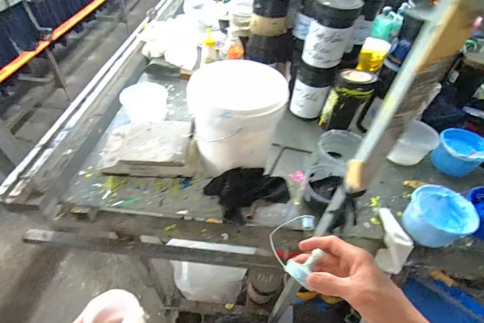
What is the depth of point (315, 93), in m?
0.809
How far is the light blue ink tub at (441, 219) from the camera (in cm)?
62.8
